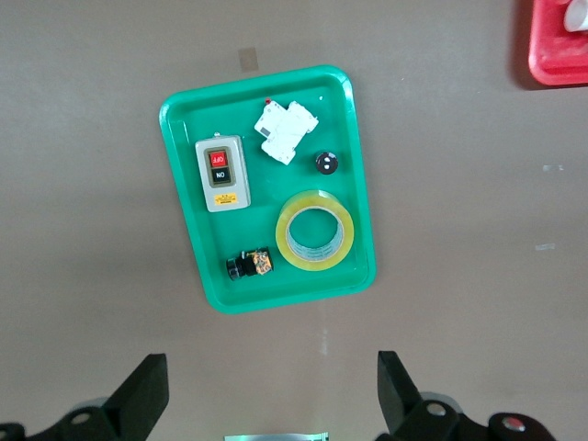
**Question:** what sideways move puts the gripper in line with the tape @ (x=314, y=262)? I need it in metres.
**Answer:** right by 0.035 metres

**Question:** Along the line the hand is pointing, how far ahead of the fingertips does the tape @ (x=314, y=262) lie? I need it in metres.
**Answer:** around 0.352 metres

